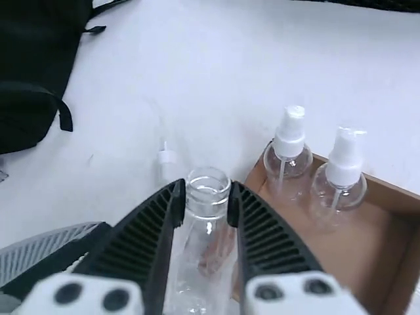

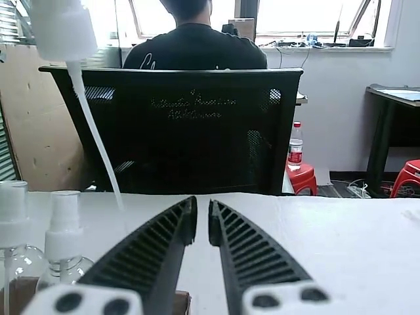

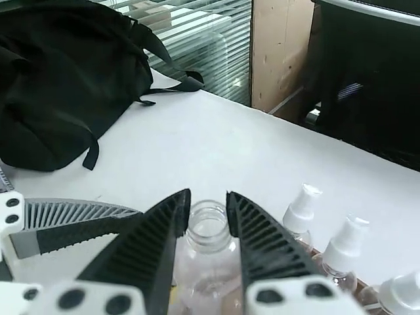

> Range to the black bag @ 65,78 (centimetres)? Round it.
Approx. 52 centimeters
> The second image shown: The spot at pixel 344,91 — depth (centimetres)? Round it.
Approx. 227 centimeters
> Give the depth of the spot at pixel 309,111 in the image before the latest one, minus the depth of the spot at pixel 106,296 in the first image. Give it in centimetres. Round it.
224 centimeters
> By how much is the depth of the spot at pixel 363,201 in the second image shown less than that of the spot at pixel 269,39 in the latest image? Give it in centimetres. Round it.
68 centimeters
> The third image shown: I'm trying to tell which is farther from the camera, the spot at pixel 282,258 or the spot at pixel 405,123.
The spot at pixel 405,123
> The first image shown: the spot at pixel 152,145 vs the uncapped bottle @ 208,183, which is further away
The spot at pixel 152,145
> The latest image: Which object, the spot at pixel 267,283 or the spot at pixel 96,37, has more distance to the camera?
The spot at pixel 96,37
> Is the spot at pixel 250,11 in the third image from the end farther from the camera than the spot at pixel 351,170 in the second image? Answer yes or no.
No
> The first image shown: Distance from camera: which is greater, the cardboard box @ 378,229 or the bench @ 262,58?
The bench
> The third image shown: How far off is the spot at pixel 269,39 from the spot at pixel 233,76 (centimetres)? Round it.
Approx. 22 centimeters
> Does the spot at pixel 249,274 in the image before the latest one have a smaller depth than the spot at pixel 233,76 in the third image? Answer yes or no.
Yes
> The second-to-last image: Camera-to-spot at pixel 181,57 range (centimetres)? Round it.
Approx. 82 centimeters
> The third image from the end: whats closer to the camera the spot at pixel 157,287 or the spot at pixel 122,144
The spot at pixel 157,287
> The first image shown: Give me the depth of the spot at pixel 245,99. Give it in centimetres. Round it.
Approx. 42 centimeters
